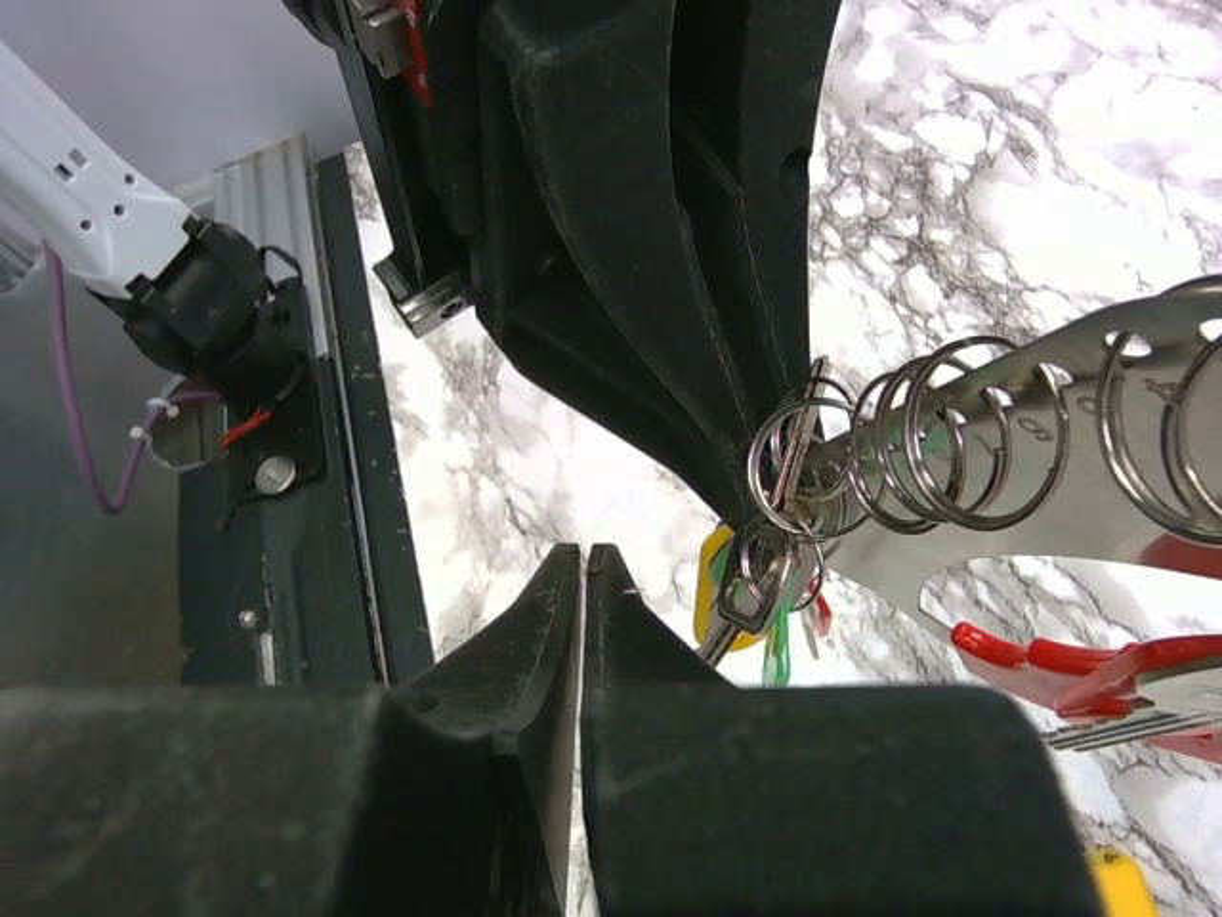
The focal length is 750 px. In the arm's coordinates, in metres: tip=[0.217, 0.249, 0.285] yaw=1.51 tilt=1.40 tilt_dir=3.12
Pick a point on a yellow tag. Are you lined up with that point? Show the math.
Yellow tag: at (1121, 868)
Spot straight below the gripper: (703, 765)
Offset right in the picture ≈ 0.179 m
Offset up in the picture ≈ -0.049 m
Picture right, in the arm's axes = (cos(yaw), sin(yaw)) = (cos(1.51), sin(1.51)) = (0.061, 0.998)
Picture up, in the arm's axes = (-sin(yaw), cos(yaw)) = (-0.998, 0.061)
Move = offset right * picture right + offset up * picture up = 0.179 * (0.061, 0.998) + (-0.049) * (-0.998, 0.061) = (0.060, 0.176) m
Goal = tip + move = (0.217, 0.249) + (0.060, 0.176) = (0.277, 0.425) m
Distance to move = sqrt(0.060^2 + 0.176^2) = 0.186 m
Lined up (within 0.02 m)? 0.186 >= 0.02, so no
